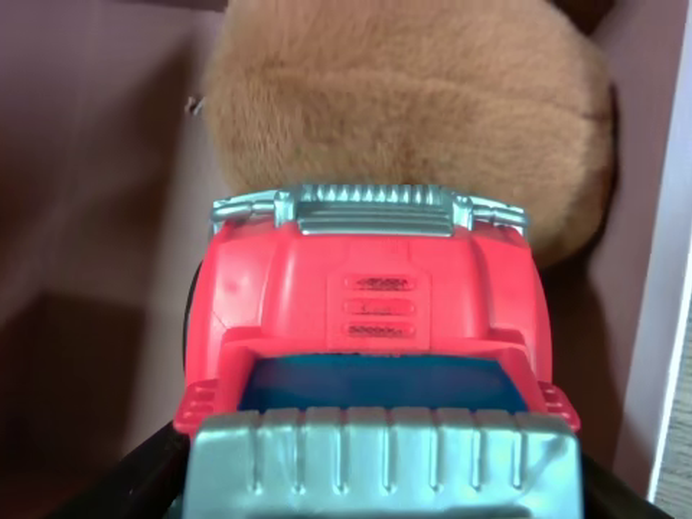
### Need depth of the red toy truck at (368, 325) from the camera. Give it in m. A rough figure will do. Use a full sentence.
The red toy truck at (368, 325) is at a depth of 0.08 metres.

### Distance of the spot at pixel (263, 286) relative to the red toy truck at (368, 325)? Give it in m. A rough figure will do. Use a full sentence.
The actual distance between the red toy truck at (368, 325) and the spot at pixel (263, 286) is close to 0.02 metres.

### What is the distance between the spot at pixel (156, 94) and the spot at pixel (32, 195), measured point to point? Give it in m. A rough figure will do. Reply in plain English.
Straight-line distance, the spot at pixel (156, 94) to the spot at pixel (32, 195): 0.06 metres.

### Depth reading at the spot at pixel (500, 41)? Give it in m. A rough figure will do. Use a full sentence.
Measured from the camera, the spot at pixel (500, 41) is 0.09 metres away.

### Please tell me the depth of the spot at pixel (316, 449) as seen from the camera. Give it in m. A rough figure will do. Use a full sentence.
From where the picture was taken, the spot at pixel (316, 449) is about 0.06 metres away.

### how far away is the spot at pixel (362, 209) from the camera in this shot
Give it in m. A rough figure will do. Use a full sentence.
The spot at pixel (362, 209) appears at a camera distance of 0.08 metres.

